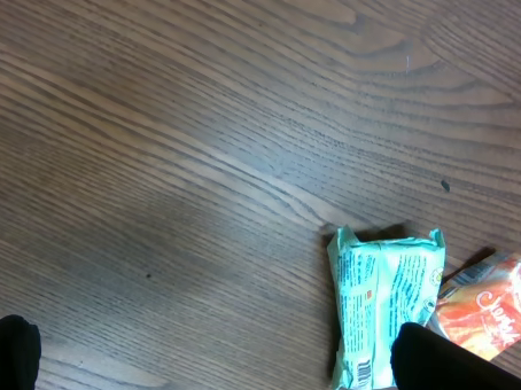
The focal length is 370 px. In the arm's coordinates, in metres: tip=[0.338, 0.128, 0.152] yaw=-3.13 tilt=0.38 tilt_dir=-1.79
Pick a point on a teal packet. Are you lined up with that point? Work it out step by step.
Teal packet: at (388, 271)
Where the gripper would land: (189, 236)
Gap right in the picture: about 0.127 m
Gap up in the picture: about -0.019 m
Picture right, in the arm's axes = (cos(yaw), sin(yaw)) = (cos(-3.13), sin(-3.13)) = (-1.000, -0.012)
Picture up, in the arm's axes = (-sin(yaw), cos(yaw)) = (0.012, -1.000)
Move = gap right * picture right + gap up * picture up = 0.127 * (-1.000, -0.012) + (-0.019) * (0.012, -1.000) = (-0.127, 0.017) m
Target = tip + move = (0.338, 0.128) + (-0.127, 0.017) = (0.211, 0.145) m
Distance to move = sqrt((-0.127)^2 + 0.017^2) = 0.128 m
Lined up (within 0.02 m)? 0.128 >= 0.02, so no
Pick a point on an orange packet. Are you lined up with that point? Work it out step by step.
Orange packet: at (495, 304)
Where the gripper would land: (189, 236)
Gap right in the picture: about 0.206 m
Gap up in the picture: about -0.043 m
Picture right, in the arm's axes = (cos(yaw), sin(yaw)) = (cos(-3.13), sin(-3.13)) = (-1.000, -0.012)
Picture up, in the arm's axes = (-sin(yaw), cos(yaw)) = (0.012, -1.000)
Move = gap right * picture right + gap up * picture up = 0.206 * (-1.000, -0.012) + (-0.043) * (0.012, -1.000) = (-0.207, 0.041) m
Target = tip + move = (0.338, 0.128) + (-0.207, 0.041) = (0.131, 0.169) m
Distance to move = sqrt((-0.207)^2 + 0.041^2) = 0.211 m
Lined up (within 0.02 m)? 0.211 >= 0.02, so no
